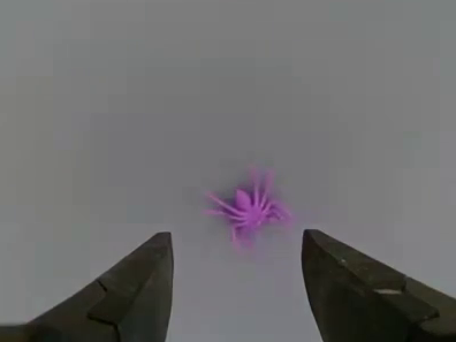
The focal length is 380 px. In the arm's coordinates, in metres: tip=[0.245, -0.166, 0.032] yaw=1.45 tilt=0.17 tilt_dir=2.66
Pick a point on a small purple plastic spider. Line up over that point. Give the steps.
Small purple plastic spider: pixel (252, 210)
Going straight down, the gripper lands at: (220, 217)
Offset right in the image ≈ 0.012 m
Offset up in the image ≈ 0.003 m
Image right, in the arm's axes = (cos(yaw), sin(yaw)) = (cos(1.45), sin(1.45)) = (0.121, 0.993)
Image up, in the arm's axes = (-sin(yaw), cos(yaw)) = (-0.993, 0.121)
Move = offset right · image right + offset up · image up = 0.012 · (0.121, 0.993) + 0.003 · (-0.993, 0.121) = (-0.002, 0.012) m
Target = tip + move = (0.245, -0.166) + (-0.002, 0.012) = (0.243, -0.154) m
Length of the move = √((-0.002)² + 0.012²) = 0.012 m
Lined up already (within 0.02 m)? 0.012 < 0.02, so yes
